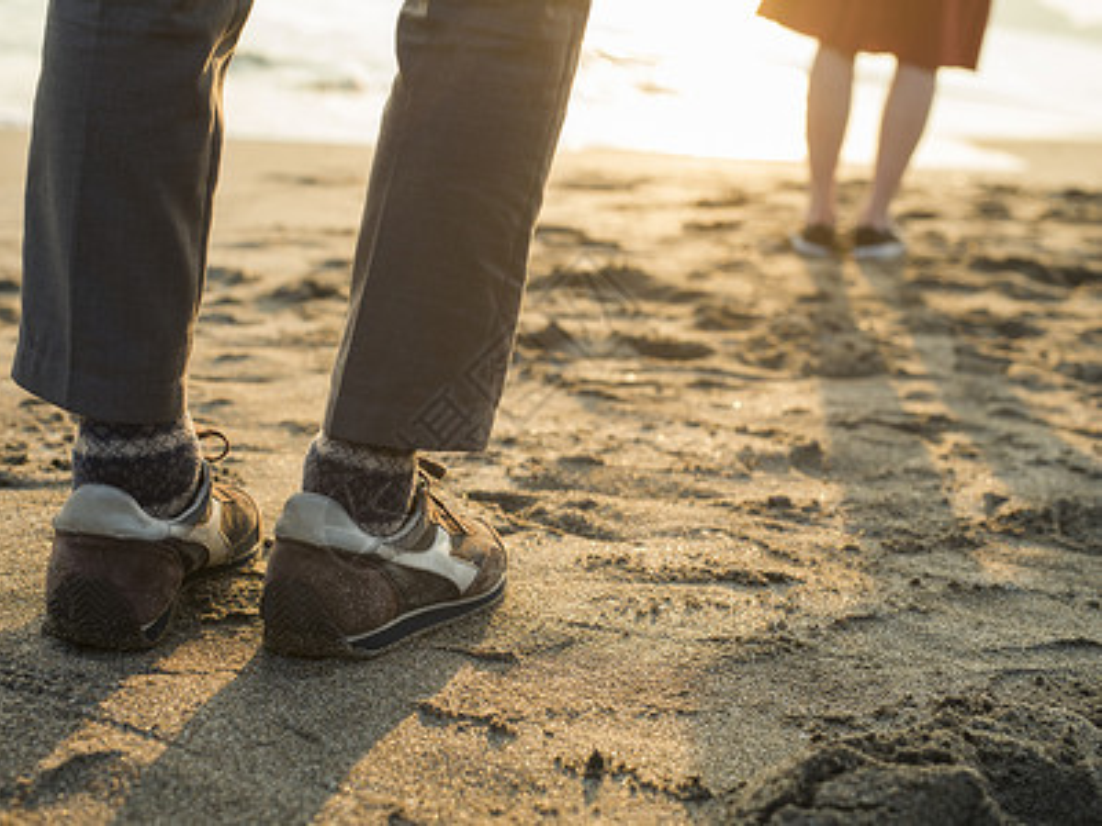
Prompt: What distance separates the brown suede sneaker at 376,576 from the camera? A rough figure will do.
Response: around 5 ft

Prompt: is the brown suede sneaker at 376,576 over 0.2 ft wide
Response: yes

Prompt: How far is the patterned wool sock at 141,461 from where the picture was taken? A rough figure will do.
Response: around 5 ft

